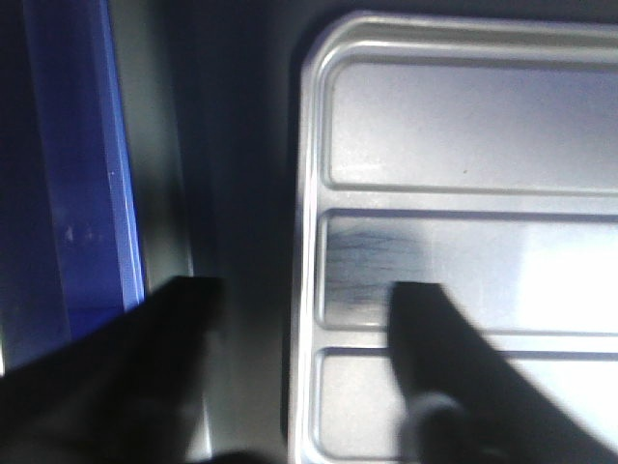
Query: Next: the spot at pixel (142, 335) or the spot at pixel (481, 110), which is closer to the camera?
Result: The spot at pixel (142, 335) is nearer the lens.
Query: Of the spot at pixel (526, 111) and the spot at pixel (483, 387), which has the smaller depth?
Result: That's the spot at pixel (483, 387).
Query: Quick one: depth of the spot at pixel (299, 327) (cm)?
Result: It's 14.5 cm away.
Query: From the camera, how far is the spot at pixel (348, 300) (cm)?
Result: It's about 14.5 cm away.
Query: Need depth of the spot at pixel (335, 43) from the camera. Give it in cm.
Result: It's 12.4 cm away.
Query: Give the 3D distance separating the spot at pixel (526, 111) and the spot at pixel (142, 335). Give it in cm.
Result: Close to 11.3 cm.
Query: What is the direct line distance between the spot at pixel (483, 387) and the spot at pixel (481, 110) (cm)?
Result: Roughly 8.2 cm in a straight line.
